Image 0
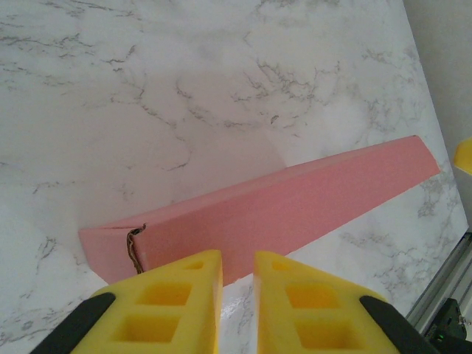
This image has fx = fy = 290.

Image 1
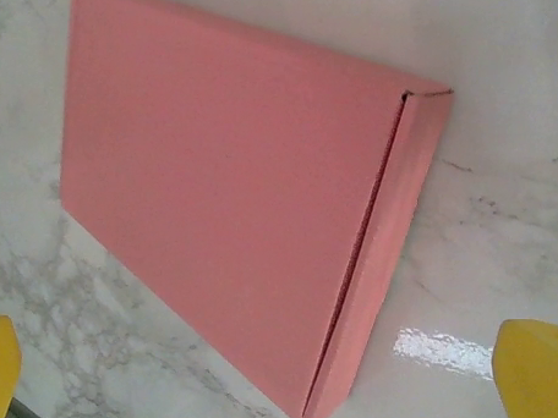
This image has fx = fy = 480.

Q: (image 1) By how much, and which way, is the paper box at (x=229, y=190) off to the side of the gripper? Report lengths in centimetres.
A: Left: 1.1 centimetres
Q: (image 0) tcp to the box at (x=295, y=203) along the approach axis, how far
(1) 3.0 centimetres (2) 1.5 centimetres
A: 1
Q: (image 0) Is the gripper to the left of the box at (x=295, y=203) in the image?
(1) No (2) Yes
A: 2
